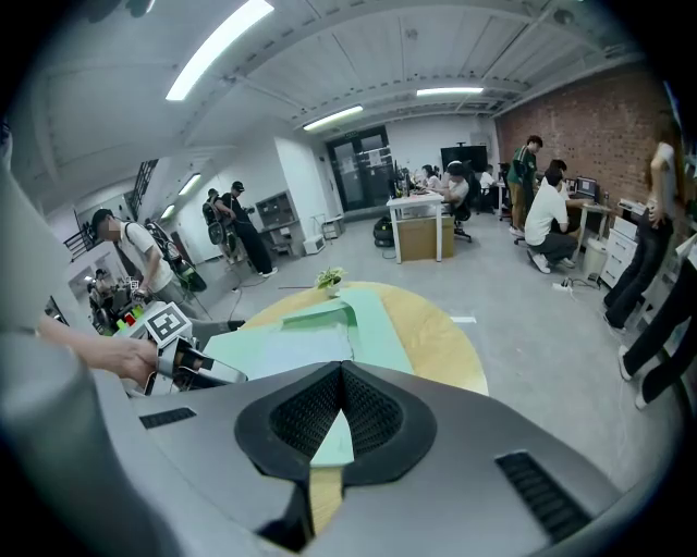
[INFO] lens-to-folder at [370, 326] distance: 0.3 metres
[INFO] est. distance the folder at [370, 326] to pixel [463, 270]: 1.8 metres
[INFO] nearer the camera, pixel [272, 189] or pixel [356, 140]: pixel [272, 189]
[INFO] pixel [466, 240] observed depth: 2.2 metres
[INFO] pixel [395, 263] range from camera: 2.1 metres
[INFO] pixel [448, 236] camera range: 1.8 metres
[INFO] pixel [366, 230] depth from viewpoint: 3.8 metres
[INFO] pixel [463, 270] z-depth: 1.6 metres
